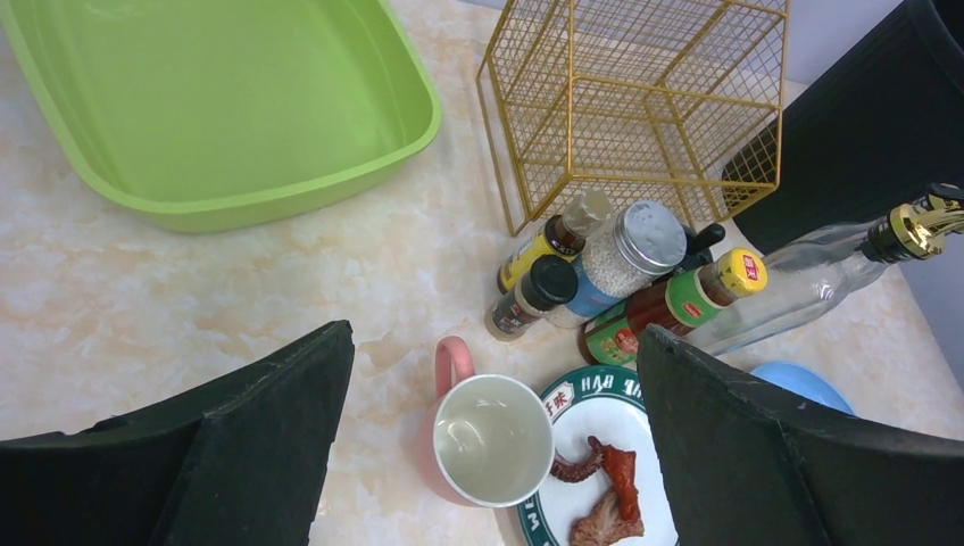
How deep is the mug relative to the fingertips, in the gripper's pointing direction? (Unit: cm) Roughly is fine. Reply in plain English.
That'd be 7 cm.
